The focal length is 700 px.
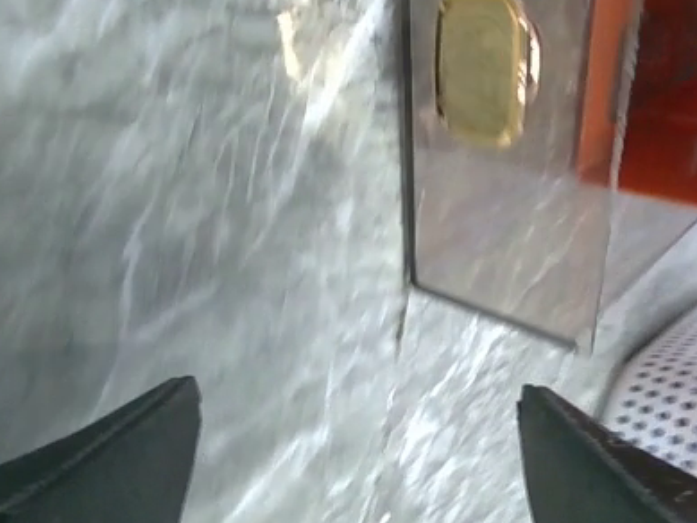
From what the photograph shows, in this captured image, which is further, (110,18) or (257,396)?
(257,396)

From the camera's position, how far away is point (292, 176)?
0.190 meters

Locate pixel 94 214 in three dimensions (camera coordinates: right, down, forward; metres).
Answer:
(-0.052, -0.010, 0.148)

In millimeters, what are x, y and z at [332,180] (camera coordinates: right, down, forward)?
(-4, -23, 202)

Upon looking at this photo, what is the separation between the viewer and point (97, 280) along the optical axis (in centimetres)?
15.3

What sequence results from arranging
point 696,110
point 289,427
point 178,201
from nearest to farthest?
point 178,201 < point 289,427 < point 696,110

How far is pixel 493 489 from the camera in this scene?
0.358 metres

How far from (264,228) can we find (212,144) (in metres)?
0.028

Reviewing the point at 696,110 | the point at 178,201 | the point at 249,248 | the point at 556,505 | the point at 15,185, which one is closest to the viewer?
the point at 556,505

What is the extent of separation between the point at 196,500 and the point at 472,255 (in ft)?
0.369

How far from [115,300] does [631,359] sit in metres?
0.417

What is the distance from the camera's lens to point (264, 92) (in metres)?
0.175

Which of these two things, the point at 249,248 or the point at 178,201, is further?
the point at 249,248

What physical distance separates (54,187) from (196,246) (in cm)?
3.8

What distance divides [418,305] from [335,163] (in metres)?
0.074

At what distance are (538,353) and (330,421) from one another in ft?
0.535

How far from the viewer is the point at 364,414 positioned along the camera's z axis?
0.246 m

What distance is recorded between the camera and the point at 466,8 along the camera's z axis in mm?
172

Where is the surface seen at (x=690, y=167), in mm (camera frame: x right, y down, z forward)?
(142, -39, 287)

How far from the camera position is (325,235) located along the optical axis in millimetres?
205

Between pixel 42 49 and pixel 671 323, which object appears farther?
pixel 671 323

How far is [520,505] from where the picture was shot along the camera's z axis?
1.305 ft

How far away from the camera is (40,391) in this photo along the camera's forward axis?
149 mm
